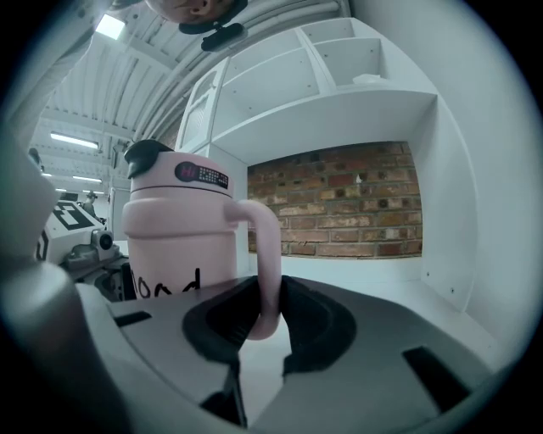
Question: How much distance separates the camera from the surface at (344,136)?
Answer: ~35.3 cm

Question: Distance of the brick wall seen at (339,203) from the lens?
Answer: ~47.4 cm

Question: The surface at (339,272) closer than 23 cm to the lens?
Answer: nope

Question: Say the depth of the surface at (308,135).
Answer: ~36.3 cm

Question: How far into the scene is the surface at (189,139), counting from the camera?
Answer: ~45.7 cm

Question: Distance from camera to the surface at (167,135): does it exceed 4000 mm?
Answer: nope

